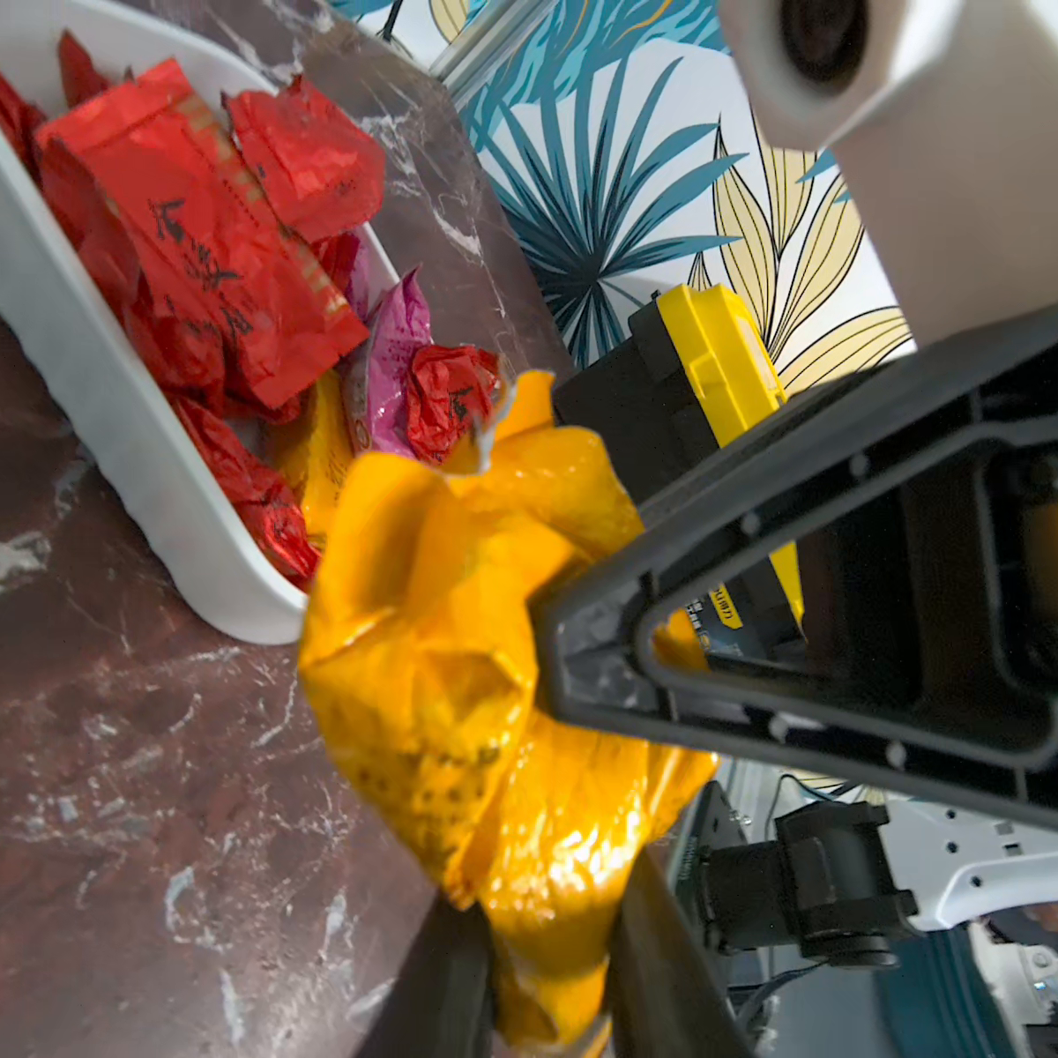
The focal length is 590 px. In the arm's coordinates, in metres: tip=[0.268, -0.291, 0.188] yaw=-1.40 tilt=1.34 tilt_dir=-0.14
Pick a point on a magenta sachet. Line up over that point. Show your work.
Magenta sachet: pixel (386, 367)
Spot straight below the gripper: (86, 958)
Offset right in the image ≈ -0.002 m
Offset up in the image ≈ 0.204 m
Image right, in the arm's axes = (cos(yaw), sin(yaw)) = (cos(-1.40), sin(-1.40)) = (0.170, -0.985)
Image up, in the arm's axes = (-sin(yaw), cos(yaw)) = (0.985, 0.170)
Move = offset right · image right + offset up · image up = -0.002 · (0.170, -0.985) + 0.204 · (0.985, 0.170) = (0.201, 0.037) m
Target = tip + move = (0.268, -0.291) + (0.201, 0.037) = (0.469, -0.254) m
Distance to move = √(0.201² + 0.037²) = 0.204 m
Lined up already (within 0.02 m)? 0.204 ≥ 0.02, so no
